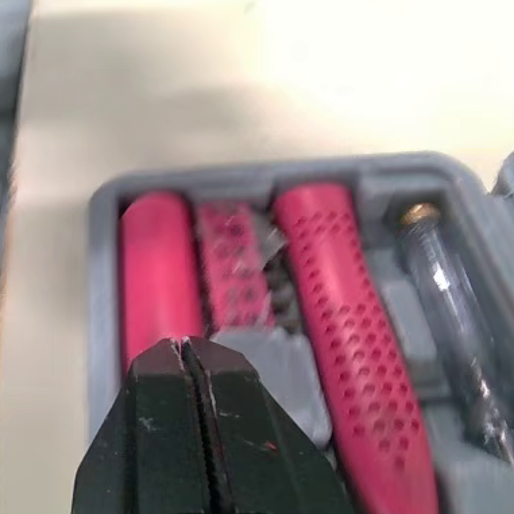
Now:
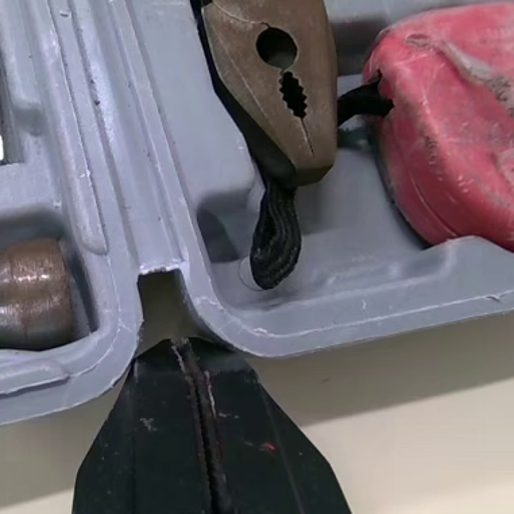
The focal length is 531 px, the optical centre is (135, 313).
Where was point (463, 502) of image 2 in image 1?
out of view
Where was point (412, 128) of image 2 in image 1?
out of view
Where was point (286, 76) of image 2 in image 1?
out of view
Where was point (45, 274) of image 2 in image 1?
out of view
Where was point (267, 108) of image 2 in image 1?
out of view
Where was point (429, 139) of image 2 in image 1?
out of view
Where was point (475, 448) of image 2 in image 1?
out of view
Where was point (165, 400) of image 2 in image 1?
on the gripper
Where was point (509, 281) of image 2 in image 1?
out of view
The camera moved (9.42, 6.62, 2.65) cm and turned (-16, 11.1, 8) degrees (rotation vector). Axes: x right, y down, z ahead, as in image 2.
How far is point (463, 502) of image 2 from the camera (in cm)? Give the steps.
Match in image 1: out of view, so can't triangulate
Depth ≈ 10.5 cm
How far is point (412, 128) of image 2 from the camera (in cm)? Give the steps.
Match in image 1: out of view, so can't triangulate
Depth ≈ 11.0 cm
